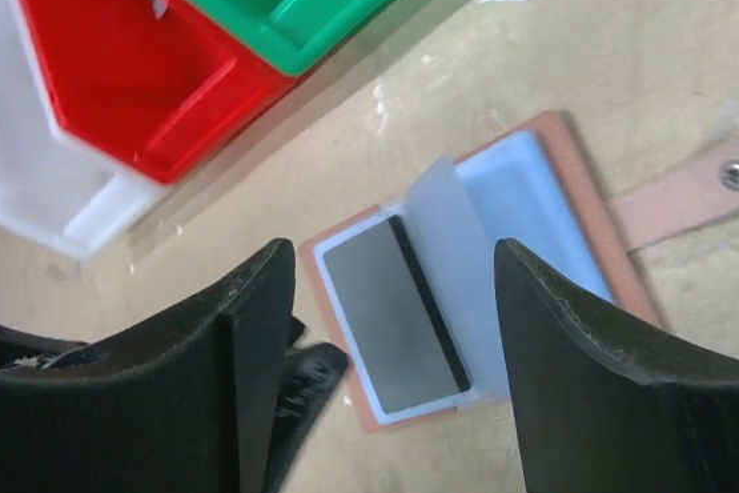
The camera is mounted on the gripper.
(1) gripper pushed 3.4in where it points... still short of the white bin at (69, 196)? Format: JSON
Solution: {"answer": true}
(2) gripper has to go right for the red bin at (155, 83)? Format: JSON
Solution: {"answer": false}
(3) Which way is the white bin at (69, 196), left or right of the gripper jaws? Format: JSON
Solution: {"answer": "left"}
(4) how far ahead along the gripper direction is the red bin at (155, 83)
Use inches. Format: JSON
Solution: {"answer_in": 7.3}
